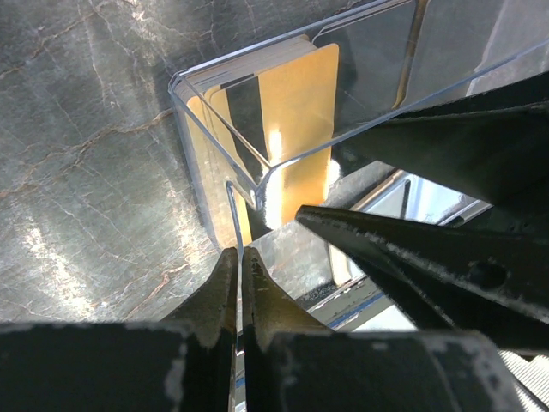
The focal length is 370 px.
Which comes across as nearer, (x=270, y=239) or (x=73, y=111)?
(x=73, y=111)

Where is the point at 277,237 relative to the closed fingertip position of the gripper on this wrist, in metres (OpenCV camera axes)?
(0.015, 0.001, 0.084)

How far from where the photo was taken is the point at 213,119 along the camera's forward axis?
12.7 centimetres

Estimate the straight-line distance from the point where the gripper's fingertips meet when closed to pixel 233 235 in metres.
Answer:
0.055

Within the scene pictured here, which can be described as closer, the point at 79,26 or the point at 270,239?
the point at 79,26

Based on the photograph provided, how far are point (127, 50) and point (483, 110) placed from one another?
0.400 feet

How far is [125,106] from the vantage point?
0.124 meters

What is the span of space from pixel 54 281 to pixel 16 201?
0.153 ft

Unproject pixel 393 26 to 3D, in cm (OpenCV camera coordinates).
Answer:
(5.3, -8.1, 17.2)

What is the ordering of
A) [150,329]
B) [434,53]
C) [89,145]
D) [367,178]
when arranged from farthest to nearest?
1. [367,178]
2. [434,53]
3. [89,145]
4. [150,329]

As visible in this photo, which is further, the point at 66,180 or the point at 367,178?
the point at 367,178

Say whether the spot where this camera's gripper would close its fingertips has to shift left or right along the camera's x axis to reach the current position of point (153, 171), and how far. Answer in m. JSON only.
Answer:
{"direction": "left", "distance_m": 0.035}

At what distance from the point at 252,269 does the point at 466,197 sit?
1.009 ft

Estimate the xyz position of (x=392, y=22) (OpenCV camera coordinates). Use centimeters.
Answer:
(5.2, -8.2, 17.0)

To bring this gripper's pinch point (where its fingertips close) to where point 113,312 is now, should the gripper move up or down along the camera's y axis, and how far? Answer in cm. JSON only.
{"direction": "down", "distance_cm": 3.7}

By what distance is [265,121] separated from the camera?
135 millimetres

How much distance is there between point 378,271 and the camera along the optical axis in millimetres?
149

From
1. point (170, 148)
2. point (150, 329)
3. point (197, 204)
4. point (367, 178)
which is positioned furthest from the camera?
point (367, 178)

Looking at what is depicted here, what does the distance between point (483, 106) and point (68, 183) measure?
15.1cm

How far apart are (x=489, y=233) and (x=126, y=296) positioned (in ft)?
0.531

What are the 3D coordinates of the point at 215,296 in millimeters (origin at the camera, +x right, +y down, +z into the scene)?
(-15, 23, 92)

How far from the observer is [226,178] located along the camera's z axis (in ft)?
0.533

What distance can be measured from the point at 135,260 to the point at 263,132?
9.0cm

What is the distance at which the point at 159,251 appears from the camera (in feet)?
0.588

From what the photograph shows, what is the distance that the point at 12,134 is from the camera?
10.8 cm

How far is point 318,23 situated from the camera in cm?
14.9

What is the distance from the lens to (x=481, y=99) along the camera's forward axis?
0.454 feet
